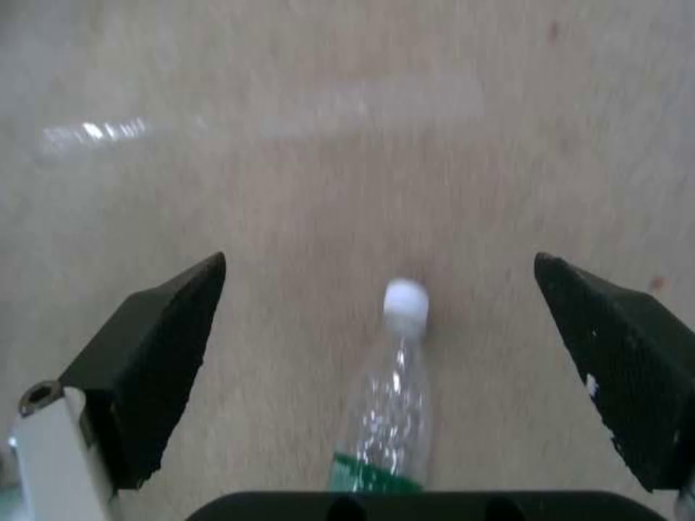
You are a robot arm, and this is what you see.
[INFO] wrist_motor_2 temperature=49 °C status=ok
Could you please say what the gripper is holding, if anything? Nothing; its fingers are apart
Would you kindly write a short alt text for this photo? A clear plastic bottle with a white cap and a green label, seen on a beige surface below a robot gripper's black fingers.
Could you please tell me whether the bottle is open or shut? The bottle is shut, with a white cap on its top.
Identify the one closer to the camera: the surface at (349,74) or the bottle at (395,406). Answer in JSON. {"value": "bottle at (395,406)"}
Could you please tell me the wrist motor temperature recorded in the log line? The recorded wrist motor temperature is 49 °C.
